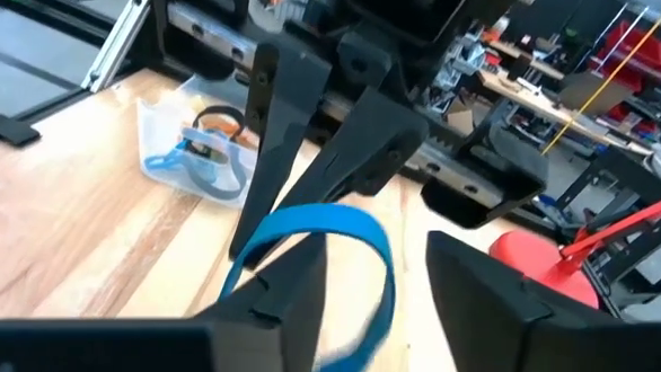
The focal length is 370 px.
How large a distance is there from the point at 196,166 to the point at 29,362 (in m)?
0.337

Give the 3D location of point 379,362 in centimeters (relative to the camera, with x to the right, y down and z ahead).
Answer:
(4.2, 15.0, 31.1)

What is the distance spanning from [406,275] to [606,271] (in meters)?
1.654

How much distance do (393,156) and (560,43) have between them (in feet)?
15.969

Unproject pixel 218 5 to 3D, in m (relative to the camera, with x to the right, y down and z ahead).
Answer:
(-0.048, -0.078, 0.156)

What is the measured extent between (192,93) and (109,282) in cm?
25.4

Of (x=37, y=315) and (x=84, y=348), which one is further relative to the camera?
(x=37, y=315)

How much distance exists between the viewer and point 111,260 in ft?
0.957

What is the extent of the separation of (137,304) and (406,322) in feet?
0.778

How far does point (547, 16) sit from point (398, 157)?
4.838 m

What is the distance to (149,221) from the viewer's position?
335mm

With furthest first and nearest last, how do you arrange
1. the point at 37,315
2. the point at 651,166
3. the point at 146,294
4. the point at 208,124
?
the point at 651,166 > the point at 208,124 > the point at 146,294 > the point at 37,315

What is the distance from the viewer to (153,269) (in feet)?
0.986

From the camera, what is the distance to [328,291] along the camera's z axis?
351mm

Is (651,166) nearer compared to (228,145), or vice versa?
(228,145)

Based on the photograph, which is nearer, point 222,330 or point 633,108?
point 222,330

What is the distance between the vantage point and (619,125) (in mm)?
2376

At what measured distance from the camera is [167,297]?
287 millimetres

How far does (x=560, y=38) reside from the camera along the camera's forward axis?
13.038 feet

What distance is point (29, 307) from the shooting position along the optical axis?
246 mm

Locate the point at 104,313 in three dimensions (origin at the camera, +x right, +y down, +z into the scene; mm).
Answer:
(-159, 90, 260)

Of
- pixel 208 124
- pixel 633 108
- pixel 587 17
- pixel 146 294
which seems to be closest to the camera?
pixel 146 294

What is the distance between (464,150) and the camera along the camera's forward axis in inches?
6.26
